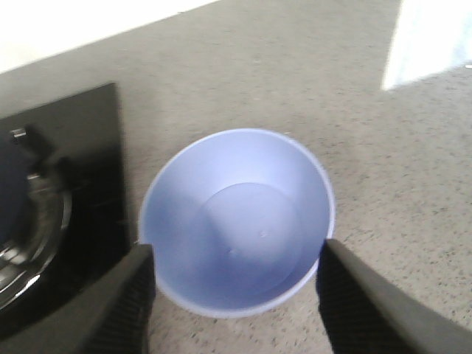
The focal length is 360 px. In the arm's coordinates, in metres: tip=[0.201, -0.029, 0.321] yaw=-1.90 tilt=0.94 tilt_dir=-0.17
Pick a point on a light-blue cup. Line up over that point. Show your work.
Light-blue cup: at (237, 219)
Going straight down, the gripper lands at: (299, 341)
Gap right in the image ≈ -0.044 m
Gap up in the image ≈ 0.103 m
Image right, in the arm's axes = (cos(yaw), sin(yaw)) = (cos(-1.90), sin(-1.90)) = (-0.323, -0.946)
Image up, in the arm's axes = (-sin(yaw), cos(yaw)) = (0.946, -0.323)
Move = gap right * image right + gap up * image up = -0.044 * (-0.323, -0.946) + 0.103 * (0.946, -0.323) = (0.112, 0.008) m
New position = tip + move = (0.201, -0.029) + (0.112, 0.008) = (0.313, -0.021) m
Distance to move = sqrt(0.112^2 + 0.008^2) = 0.112 m
Lined up to begin with (within 0.02 m)? 0.112 >= 0.02, so no
